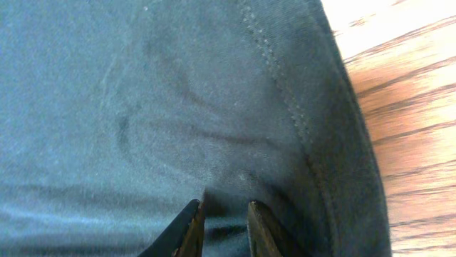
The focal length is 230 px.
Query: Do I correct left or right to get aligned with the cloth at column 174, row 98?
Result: left
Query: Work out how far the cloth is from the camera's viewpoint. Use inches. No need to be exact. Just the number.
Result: 4
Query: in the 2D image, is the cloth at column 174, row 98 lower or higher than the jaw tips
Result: higher
